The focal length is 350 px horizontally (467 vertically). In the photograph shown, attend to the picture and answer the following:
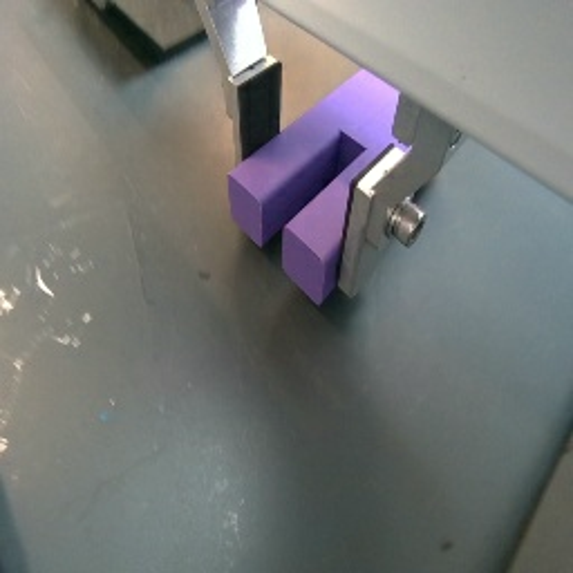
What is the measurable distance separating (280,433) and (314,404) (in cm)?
1.5

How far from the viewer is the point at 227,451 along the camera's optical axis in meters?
0.124

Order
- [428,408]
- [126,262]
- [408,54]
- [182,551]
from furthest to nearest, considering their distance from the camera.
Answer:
[126,262]
[428,408]
[182,551]
[408,54]

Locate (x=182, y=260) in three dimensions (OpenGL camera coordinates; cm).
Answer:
(-4.4, 0.9, -15.7)

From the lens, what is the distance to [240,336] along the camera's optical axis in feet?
0.468

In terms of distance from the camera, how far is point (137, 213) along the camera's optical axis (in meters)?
0.168

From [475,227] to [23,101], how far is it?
0.827 feet

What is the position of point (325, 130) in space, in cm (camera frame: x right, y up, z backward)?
(2.1, 5.3, -15.7)

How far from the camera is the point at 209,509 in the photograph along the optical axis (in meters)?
0.116

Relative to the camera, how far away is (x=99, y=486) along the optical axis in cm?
11.8

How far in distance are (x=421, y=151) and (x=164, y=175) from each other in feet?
0.424

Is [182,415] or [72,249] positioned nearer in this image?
[182,415]

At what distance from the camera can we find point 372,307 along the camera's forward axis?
15.1 cm

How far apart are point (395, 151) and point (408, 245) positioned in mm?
23

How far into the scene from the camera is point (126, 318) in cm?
14.4

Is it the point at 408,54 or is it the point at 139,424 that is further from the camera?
the point at 139,424

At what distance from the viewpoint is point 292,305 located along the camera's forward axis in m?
0.150

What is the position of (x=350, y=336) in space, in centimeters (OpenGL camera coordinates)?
(2.9, -1.5, -14.4)

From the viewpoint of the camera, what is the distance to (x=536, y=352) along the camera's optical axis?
14.4 centimetres

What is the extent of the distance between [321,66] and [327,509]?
0.639 ft

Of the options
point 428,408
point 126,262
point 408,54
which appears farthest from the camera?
point 126,262

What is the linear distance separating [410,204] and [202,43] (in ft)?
0.604

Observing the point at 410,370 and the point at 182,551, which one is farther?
the point at 410,370
